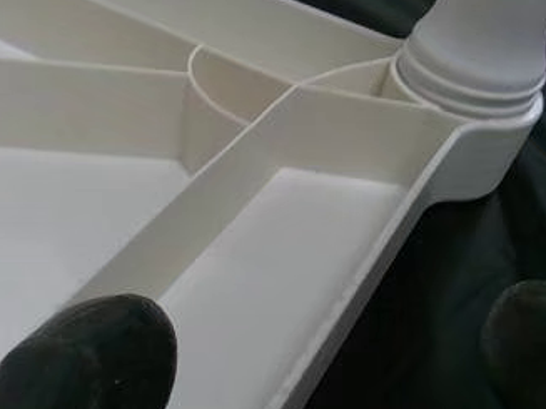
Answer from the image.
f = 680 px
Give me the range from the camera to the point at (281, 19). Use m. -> Depth: 0.27 m.
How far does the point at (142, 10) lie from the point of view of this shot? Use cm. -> It's about 29 cm away.
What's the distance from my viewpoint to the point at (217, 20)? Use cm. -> The camera is 28 cm from the point at (217, 20).
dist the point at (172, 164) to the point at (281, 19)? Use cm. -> That's roughly 8 cm.
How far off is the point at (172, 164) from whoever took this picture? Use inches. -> I'd say 9 in.
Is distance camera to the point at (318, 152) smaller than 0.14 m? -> no
